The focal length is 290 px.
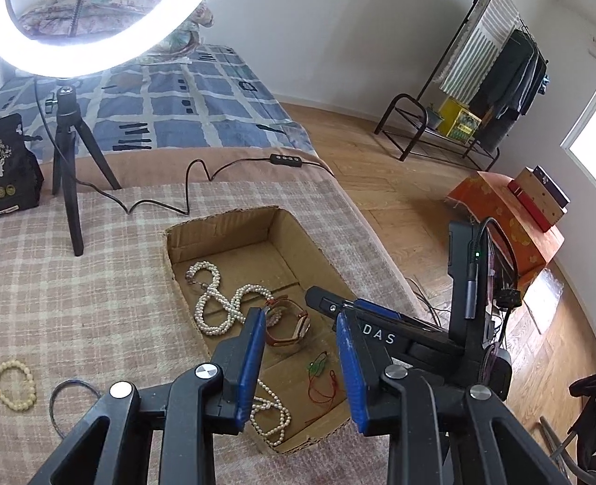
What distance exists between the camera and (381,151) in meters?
1.705

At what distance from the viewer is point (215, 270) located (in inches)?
13.34

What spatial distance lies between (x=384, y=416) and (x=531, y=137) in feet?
10.702

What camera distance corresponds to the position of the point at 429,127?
175.3cm

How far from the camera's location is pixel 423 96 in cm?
182.4

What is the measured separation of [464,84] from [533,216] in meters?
1.007

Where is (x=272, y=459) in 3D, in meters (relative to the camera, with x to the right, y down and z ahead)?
(-0.026, 0.220, 0.230)

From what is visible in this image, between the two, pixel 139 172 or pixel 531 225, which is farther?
pixel 531 225

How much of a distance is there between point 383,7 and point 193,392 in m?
2.012

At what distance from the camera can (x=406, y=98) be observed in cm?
175.0

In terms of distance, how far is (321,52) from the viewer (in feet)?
4.841

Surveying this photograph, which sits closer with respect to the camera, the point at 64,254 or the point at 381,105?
the point at 64,254

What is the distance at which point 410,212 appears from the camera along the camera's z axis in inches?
52.52

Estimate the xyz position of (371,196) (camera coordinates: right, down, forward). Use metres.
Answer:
(0.340, -0.214, 1.287)

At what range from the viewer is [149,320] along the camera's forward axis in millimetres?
280

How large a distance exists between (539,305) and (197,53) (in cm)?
237.9
